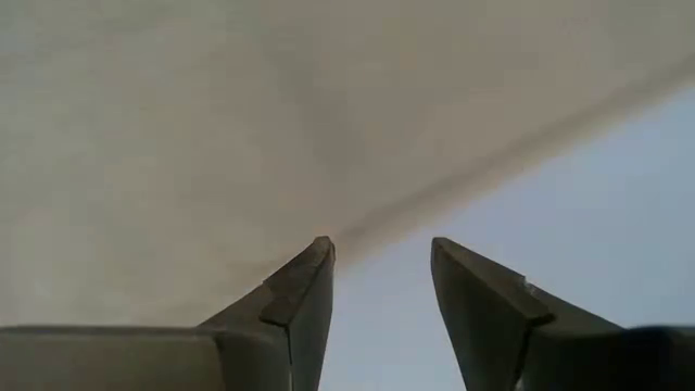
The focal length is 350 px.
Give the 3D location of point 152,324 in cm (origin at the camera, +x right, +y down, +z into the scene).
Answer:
(-9.7, 6.1, 17.0)

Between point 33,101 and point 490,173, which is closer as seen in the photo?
point 33,101

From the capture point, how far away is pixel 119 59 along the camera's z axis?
14.1 cm

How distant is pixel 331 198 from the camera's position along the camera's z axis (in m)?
0.180

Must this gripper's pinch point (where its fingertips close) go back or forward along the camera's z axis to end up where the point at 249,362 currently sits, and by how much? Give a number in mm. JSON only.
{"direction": "back", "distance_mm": 66}

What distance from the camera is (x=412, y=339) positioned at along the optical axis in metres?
0.217

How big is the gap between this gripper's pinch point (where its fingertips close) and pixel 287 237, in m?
0.081

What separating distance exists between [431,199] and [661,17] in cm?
17.8

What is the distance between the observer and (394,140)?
7.16 inches

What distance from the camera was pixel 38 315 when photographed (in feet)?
0.508

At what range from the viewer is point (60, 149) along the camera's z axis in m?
0.142

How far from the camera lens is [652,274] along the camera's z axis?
10.53 inches

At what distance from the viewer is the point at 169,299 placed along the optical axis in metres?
0.170

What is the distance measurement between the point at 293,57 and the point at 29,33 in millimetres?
99

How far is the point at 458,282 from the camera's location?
86 millimetres

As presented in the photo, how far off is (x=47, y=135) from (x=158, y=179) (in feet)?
0.142

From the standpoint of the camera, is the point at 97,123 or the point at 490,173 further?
the point at 490,173

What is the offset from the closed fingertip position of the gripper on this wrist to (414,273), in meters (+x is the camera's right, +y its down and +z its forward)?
(0.027, 0.024, 0.096)

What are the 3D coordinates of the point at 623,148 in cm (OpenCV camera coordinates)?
(17.9, -3.3, 22.7)

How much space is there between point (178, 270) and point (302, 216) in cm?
6.4

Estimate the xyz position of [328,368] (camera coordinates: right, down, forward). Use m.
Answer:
(-0.013, 0.100, 0.206)

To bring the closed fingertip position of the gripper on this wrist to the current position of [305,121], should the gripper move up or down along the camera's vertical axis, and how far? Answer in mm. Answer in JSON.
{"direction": "up", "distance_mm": 56}

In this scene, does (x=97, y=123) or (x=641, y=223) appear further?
(x=641, y=223)

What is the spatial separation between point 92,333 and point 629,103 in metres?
0.282

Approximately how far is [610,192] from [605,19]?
4.29 inches
